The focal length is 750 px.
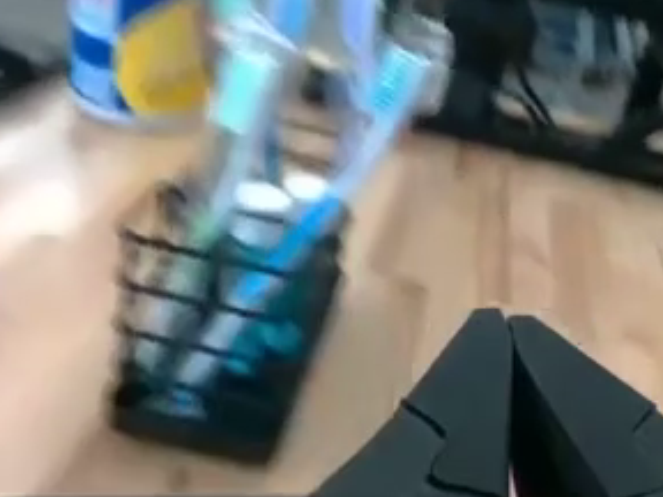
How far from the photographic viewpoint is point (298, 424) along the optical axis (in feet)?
1.004

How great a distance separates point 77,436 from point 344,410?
10.1 centimetres

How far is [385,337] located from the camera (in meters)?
0.352

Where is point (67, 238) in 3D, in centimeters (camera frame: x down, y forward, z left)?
(-0.6, 38.7, 12.7)

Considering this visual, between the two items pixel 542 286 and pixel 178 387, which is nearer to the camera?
pixel 178 387

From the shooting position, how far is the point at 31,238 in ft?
1.257

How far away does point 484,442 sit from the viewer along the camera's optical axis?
0.067m

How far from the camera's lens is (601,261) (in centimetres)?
42.6

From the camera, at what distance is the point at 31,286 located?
0.355 metres

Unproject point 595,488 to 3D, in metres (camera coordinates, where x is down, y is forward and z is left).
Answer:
(0.020, 0.062, -0.022)

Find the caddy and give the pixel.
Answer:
[229,323]

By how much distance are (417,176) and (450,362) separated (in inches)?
15.94

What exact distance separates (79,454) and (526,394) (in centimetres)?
23.9

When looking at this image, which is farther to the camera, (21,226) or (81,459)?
(21,226)

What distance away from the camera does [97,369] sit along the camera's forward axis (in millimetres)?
319

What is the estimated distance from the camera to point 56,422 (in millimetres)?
296

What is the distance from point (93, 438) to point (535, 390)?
24.4 cm
